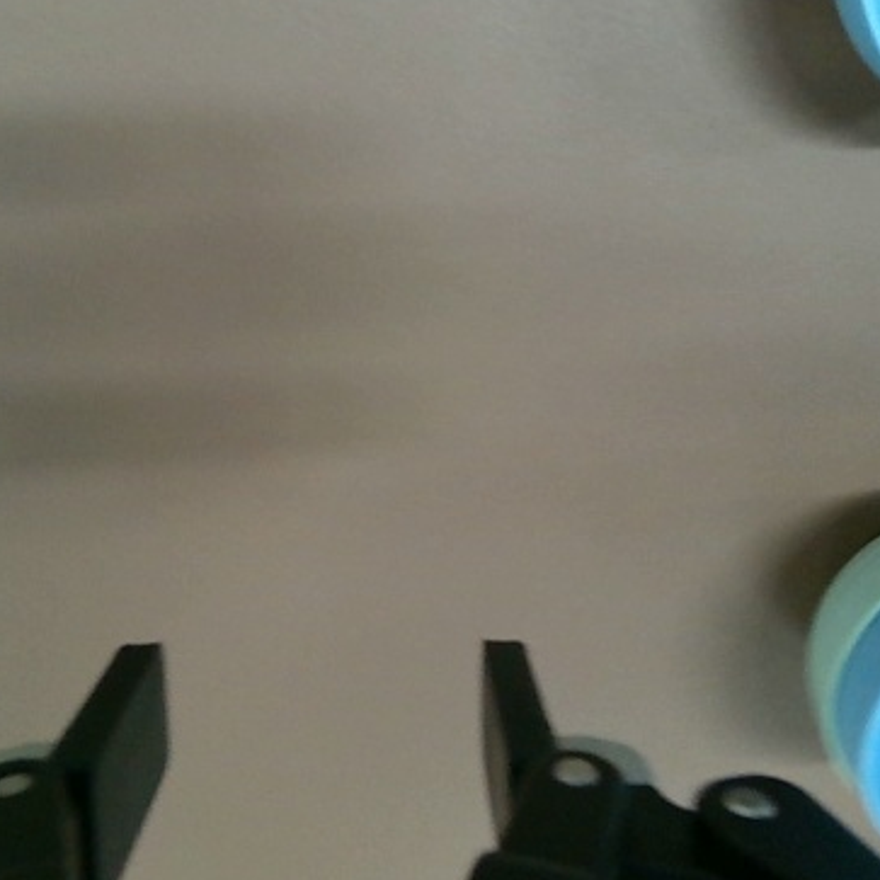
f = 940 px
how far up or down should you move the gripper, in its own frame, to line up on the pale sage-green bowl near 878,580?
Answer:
It's 4.7 centimetres down in the gripper's frame.
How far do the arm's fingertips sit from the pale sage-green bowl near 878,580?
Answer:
The gap is 27.1 centimetres.
